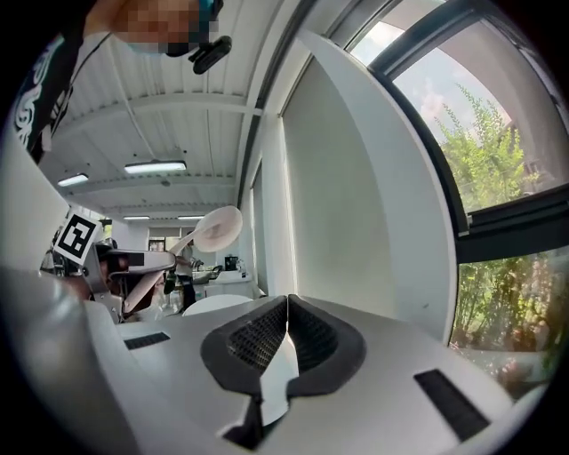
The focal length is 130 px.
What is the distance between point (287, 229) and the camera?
1.04 metres

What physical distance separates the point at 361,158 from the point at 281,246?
2.466 feet

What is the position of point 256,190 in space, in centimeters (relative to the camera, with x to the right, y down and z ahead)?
(-57.5, -79.1, 259.2)

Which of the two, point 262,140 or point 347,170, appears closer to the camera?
point 347,170

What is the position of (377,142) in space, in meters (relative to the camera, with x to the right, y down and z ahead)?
(0.181, -0.174, 0.209)

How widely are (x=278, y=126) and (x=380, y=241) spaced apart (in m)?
1.42

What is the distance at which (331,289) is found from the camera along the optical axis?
64.8 cm

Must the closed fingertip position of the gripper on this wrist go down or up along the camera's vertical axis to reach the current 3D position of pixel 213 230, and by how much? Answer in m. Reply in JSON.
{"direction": "up", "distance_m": 0.053}

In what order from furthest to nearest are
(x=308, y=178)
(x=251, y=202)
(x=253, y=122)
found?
(x=251, y=202), (x=253, y=122), (x=308, y=178)

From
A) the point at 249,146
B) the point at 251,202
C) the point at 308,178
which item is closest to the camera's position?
the point at 308,178

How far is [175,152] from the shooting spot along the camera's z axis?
6.547 feet

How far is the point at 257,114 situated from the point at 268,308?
198.3 centimetres

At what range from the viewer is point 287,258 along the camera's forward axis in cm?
100.0

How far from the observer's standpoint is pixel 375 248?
0.43 meters

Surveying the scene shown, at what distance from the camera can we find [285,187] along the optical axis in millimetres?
1099

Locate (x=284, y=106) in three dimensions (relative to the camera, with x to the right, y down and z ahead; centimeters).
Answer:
(-1.4, -128.1, 110.2)

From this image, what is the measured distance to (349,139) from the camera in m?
0.50

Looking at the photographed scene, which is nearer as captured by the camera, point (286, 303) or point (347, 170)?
point (286, 303)

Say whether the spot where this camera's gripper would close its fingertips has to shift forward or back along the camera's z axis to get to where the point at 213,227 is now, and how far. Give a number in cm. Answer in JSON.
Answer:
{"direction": "forward", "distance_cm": 16.7}

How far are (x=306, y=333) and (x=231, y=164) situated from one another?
3.22 m

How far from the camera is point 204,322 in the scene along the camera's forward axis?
59 mm

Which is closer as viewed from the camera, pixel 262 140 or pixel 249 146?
pixel 262 140

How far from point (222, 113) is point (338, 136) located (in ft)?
6.06

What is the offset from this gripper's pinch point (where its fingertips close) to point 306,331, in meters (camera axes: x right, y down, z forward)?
(0.021, 0.013, -0.030)

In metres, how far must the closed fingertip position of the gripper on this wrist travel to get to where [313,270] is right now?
0.74

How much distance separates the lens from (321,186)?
2.327 ft

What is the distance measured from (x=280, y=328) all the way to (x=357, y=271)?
515 mm
